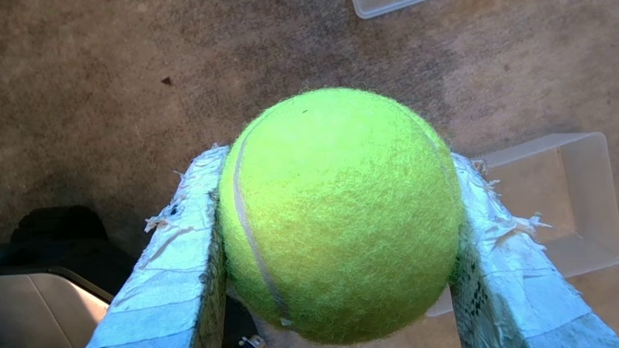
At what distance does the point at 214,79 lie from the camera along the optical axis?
542 millimetres

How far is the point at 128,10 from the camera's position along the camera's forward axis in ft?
1.72

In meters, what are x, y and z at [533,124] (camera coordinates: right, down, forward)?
(0.306, -0.067, 0.556)

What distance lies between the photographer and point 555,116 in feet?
1.82

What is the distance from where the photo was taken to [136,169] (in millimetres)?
566

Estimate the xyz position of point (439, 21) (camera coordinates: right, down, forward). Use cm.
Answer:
(16.8, -19.7, 52.9)

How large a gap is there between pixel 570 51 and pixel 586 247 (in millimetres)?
269

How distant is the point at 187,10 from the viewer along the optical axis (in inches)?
20.68

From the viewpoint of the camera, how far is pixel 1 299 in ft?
1.10

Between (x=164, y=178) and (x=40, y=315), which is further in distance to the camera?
(x=164, y=178)

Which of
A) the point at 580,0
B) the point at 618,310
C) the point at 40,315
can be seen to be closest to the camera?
the point at 40,315

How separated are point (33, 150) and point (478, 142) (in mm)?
625

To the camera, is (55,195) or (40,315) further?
(55,195)

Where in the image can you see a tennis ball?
(339, 213)

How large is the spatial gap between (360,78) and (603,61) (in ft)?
1.05

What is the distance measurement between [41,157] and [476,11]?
62.6cm

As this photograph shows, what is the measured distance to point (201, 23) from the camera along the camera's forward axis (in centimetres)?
52.9

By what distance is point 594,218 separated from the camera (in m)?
0.54
